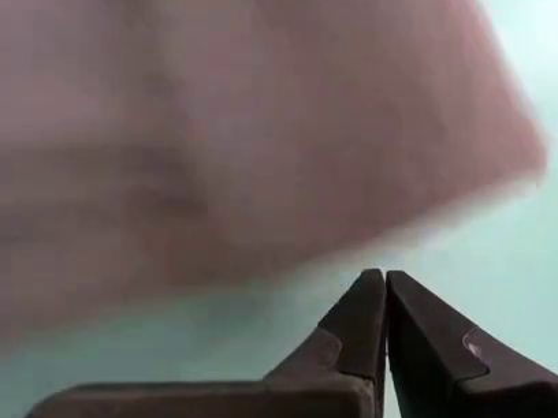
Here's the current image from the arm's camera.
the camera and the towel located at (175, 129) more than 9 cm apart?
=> yes
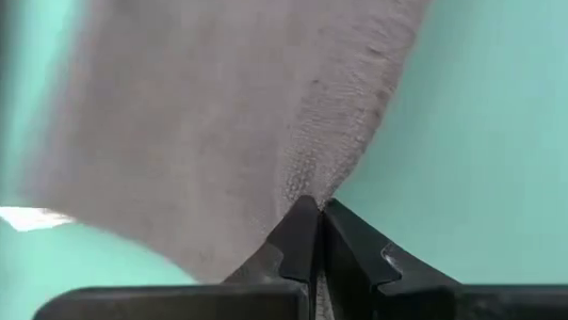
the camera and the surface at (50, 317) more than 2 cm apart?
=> yes
